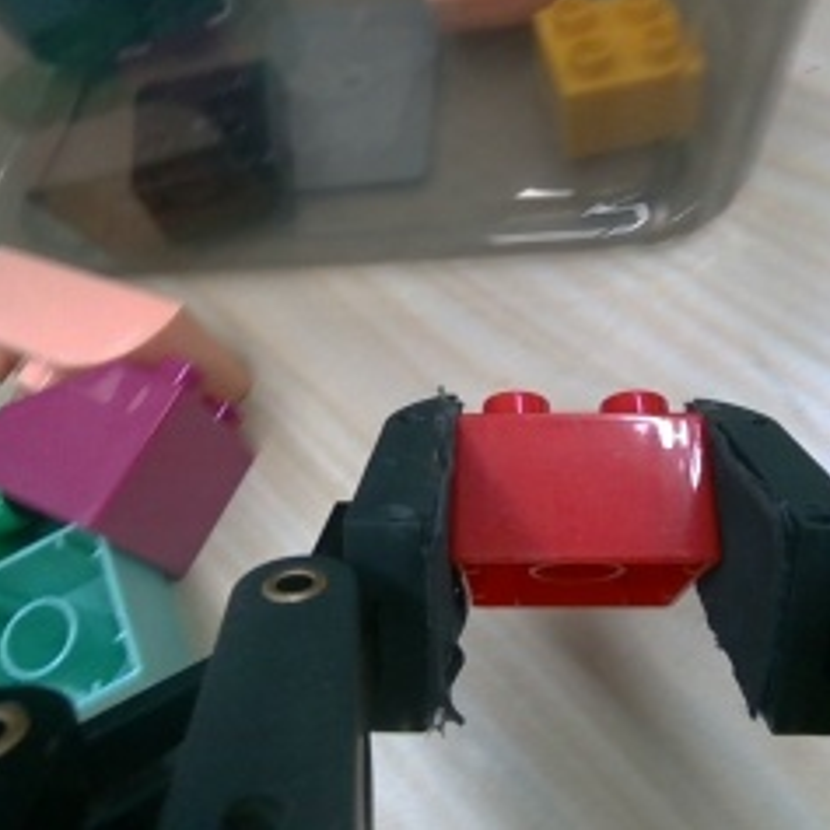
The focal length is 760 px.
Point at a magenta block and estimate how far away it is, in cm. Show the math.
Location: (117, 453)
Endpoints: (75, 522), (152, 369)
Apparent size = sqrt((152 - 75)^2 + (522 - 369)^2) = 171 px
Physical size: about 2.9 cm
Distance = focal length * physical size / apparent size = 760 * 2.9 / 171 = 12.9 cm
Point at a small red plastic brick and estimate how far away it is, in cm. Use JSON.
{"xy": [586, 506], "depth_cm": 9.0}
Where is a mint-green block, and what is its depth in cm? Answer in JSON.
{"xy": [61, 621], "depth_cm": 13.0}
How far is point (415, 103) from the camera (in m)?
0.199
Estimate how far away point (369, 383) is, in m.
0.166
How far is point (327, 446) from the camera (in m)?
0.160
